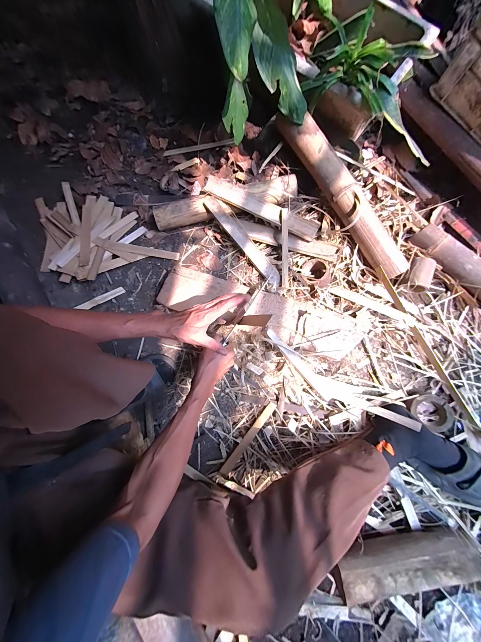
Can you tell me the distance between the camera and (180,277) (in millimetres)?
631

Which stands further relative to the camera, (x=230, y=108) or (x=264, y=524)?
(x=230, y=108)

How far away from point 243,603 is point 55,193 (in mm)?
1123

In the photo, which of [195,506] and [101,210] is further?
[101,210]

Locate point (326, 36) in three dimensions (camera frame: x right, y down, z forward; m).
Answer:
(0.227, -0.750, 0.598)

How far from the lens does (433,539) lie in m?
0.479

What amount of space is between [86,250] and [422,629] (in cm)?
125.5

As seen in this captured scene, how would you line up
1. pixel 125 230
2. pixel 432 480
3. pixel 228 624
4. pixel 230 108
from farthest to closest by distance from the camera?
pixel 125 230 → pixel 230 108 → pixel 432 480 → pixel 228 624

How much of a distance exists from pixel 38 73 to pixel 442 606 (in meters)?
2.277

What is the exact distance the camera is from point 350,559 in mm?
468

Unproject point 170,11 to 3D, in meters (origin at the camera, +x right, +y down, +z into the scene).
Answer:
(-0.231, -1.017, 0.743)

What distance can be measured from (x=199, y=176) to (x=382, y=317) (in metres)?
0.731

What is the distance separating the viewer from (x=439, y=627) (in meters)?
0.494

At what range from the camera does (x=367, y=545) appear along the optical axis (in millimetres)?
495

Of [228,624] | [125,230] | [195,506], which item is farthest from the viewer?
[125,230]

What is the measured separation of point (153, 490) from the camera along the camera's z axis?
0.325 m

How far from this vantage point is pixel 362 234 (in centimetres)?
61.0

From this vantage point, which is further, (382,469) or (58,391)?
(382,469)

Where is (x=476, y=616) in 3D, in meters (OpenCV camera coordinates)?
(0.500, 0.626, 0.480)

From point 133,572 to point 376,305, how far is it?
72.2 cm

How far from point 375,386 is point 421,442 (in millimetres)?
144

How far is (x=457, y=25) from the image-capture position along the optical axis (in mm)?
637

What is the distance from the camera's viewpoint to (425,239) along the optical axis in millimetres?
634
